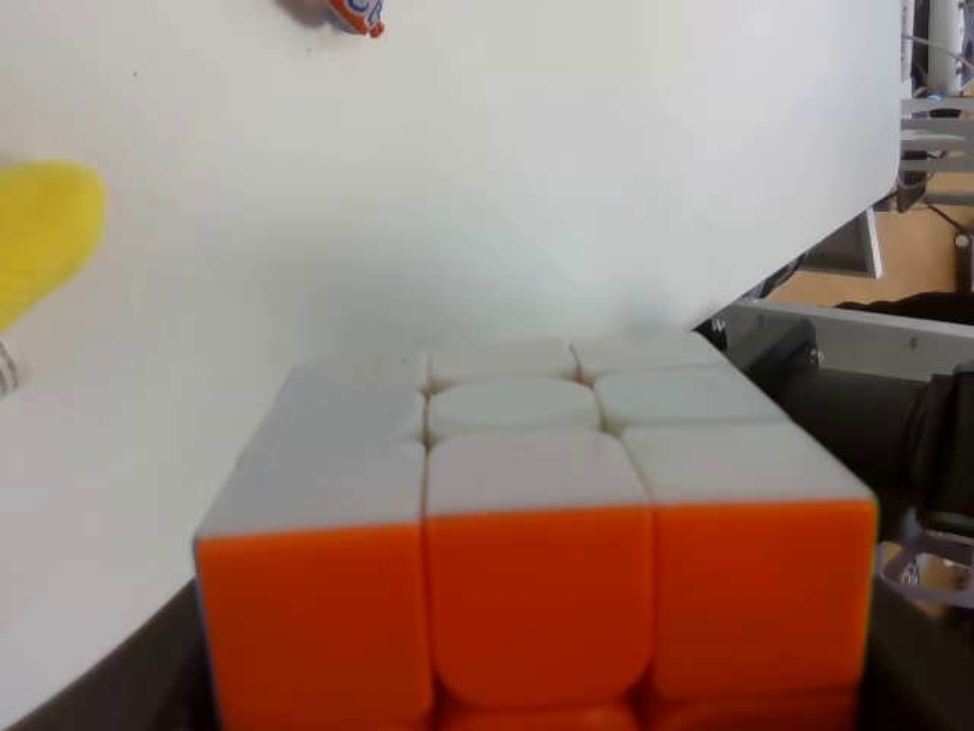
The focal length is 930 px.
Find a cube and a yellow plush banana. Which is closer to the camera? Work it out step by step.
Cube: at (539, 518), depth ≈ 7.1 cm
Yellow plush banana: at (52, 201), depth ≈ 27.1 cm
Compare the depths: 7.1 < 27.1
Answer: cube
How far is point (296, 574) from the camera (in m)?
0.071
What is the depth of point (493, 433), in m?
0.088
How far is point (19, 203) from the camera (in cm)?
26.3
